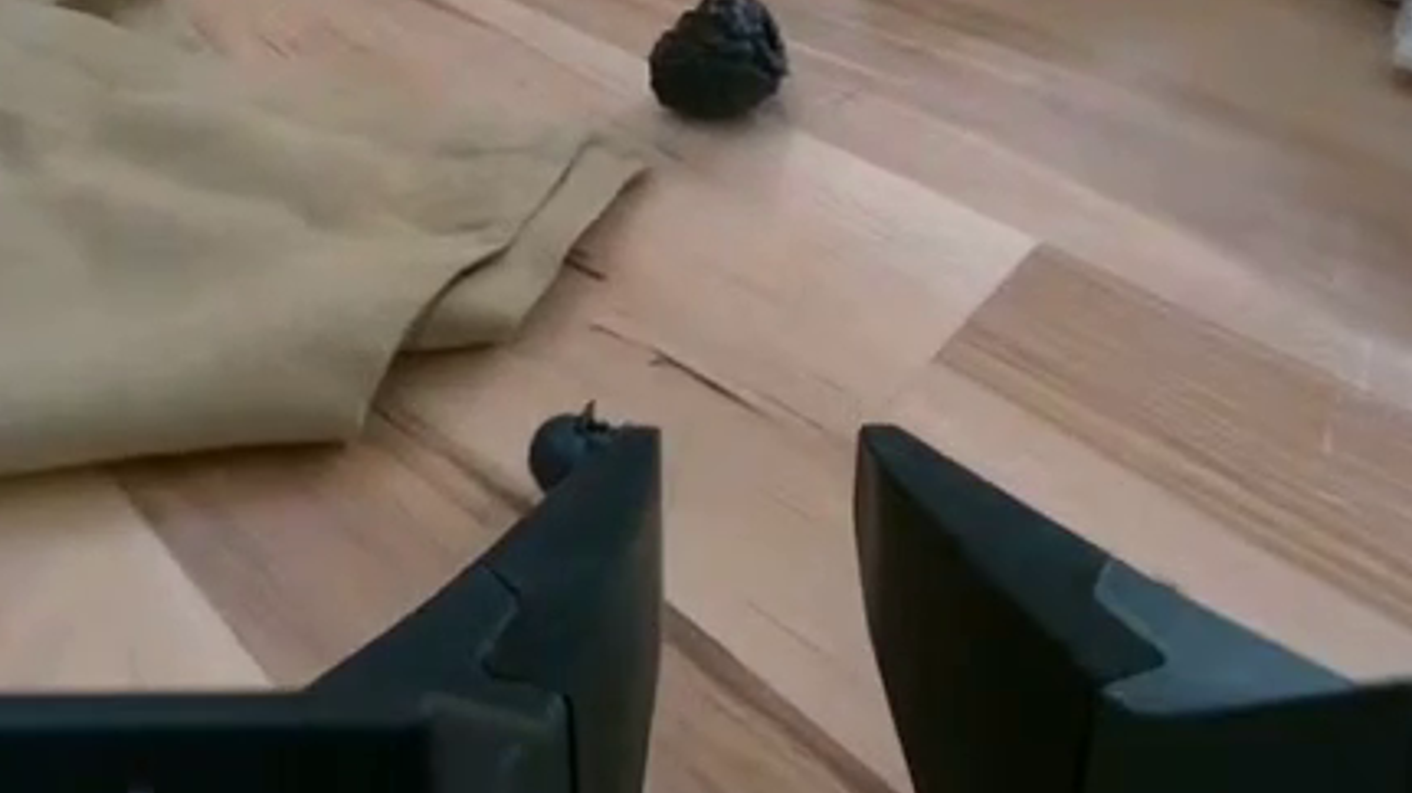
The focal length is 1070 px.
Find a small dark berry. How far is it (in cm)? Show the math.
Pixel: (722, 60)
Edges: (669, 106), (770, 17)
Apparent size = sqrt((770 - 669)^2 + (106 - 17)^2) = 135 px
Real size: about 2.6 cm
Depth = focal length * real size / apparent size = 1070 * 2.6 / 135 = 20.6 cm
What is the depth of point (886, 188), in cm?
19.5
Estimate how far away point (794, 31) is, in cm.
23.2
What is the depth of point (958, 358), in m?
0.167
